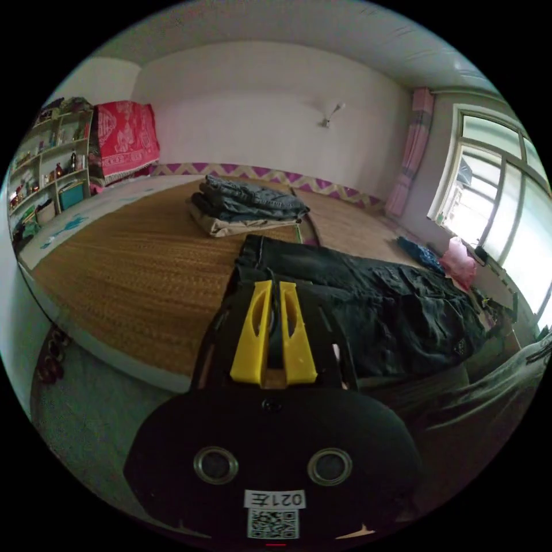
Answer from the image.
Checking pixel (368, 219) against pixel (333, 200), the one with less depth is pixel (368, 219).
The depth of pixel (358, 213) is 169cm.
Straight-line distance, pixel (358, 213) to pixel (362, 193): 92cm.
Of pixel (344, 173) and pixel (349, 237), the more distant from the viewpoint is pixel (344, 173).
